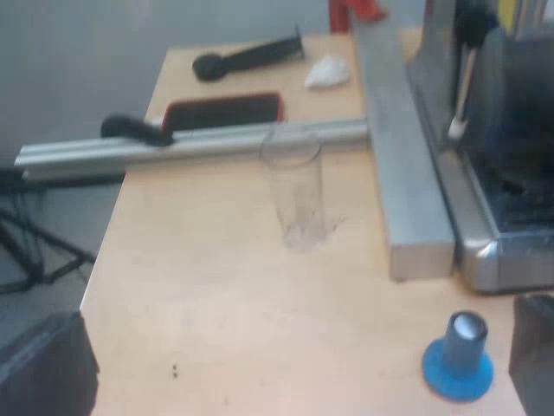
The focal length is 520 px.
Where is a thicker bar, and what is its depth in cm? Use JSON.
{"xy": [407, 165], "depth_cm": 49.0}
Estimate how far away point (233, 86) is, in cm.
71.2
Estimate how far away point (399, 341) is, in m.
0.422
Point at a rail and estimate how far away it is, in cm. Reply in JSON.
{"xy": [191, 147], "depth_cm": 58.8}
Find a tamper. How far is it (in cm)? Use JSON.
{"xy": [459, 357], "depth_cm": 36.6}
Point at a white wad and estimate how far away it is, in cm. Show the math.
Pixel: (327, 73)
Edge pixels: (310, 71), (348, 71)
Size in the image = 348 - 310 = 38 px
Real size ≈ 4.9 cm
Distance from the camera = focal length * real size / size in the image = 520 * 4.9 / 38 = 67.1 cm
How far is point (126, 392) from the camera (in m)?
0.421
